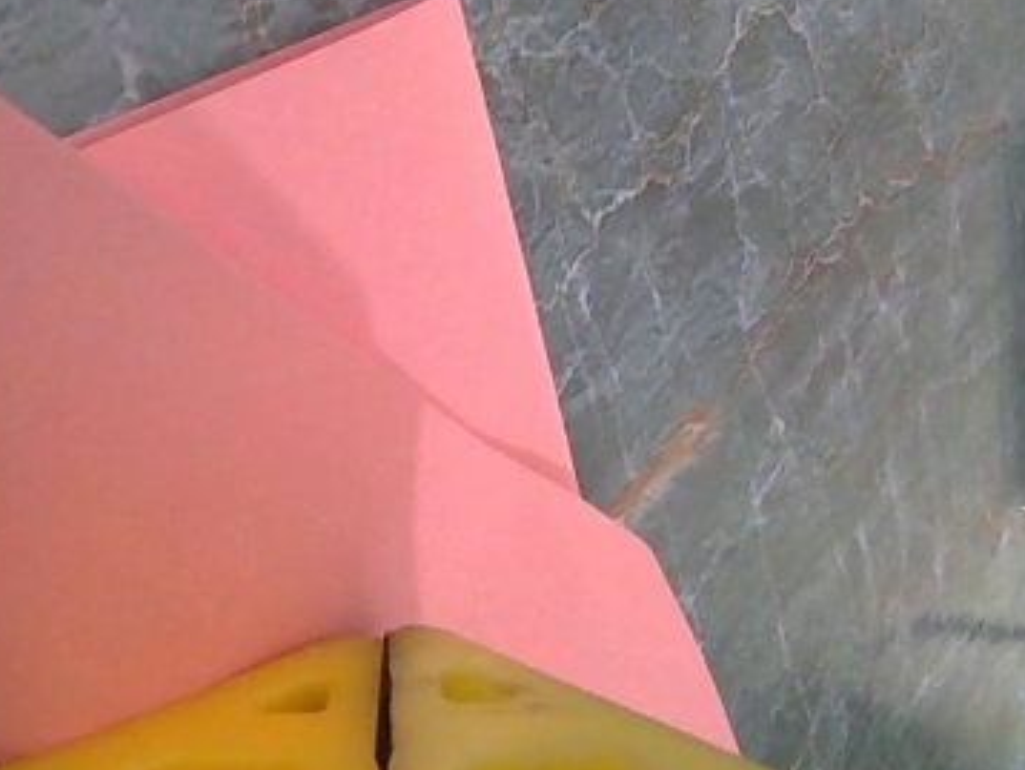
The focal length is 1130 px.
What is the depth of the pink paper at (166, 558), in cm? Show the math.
Physical size: about 3.6 cm
Edges: (30, 750), (328, 333)
Size in the image = sqrt((328 - 30)^2 + (750 - 333)^2) = 513 px
Distance from the camera = focal length * physical size / size in the image = 1130 * 3.6 / 513 = 7.9 cm
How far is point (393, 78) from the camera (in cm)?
9.5
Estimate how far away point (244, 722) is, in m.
0.07
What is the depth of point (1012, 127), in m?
0.21
